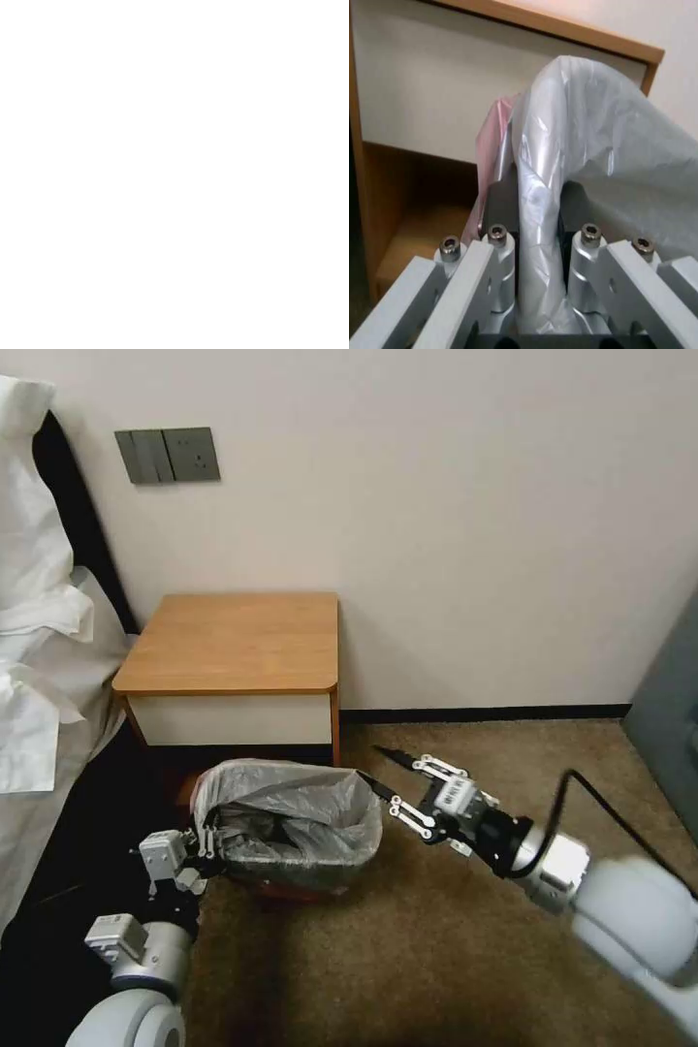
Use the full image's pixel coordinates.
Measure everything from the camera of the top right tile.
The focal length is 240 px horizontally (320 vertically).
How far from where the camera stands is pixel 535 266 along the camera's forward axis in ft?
0.32

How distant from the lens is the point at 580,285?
0.09 meters

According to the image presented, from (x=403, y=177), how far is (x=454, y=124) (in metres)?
0.25

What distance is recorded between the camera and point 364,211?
38.1cm

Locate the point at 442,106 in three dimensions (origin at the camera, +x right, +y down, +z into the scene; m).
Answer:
(-0.114, -0.071, 0.327)

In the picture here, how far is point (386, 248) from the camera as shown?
0.47 meters

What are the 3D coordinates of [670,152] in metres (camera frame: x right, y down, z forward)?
(0.094, -0.011, 0.156)

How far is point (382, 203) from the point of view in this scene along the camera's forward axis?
1.414 ft

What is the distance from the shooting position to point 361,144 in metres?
0.34

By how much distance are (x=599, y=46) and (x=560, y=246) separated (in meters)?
0.24

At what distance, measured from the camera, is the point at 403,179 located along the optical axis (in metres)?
0.52

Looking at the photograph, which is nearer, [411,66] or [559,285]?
[559,285]

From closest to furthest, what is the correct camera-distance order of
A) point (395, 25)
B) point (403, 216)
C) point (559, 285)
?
point (559, 285) → point (395, 25) → point (403, 216)

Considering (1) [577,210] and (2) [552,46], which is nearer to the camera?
(1) [577,210]

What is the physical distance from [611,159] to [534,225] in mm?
73

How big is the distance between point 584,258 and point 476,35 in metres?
0.26

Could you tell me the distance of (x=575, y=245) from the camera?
0.305 ft

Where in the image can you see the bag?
(616, 160)
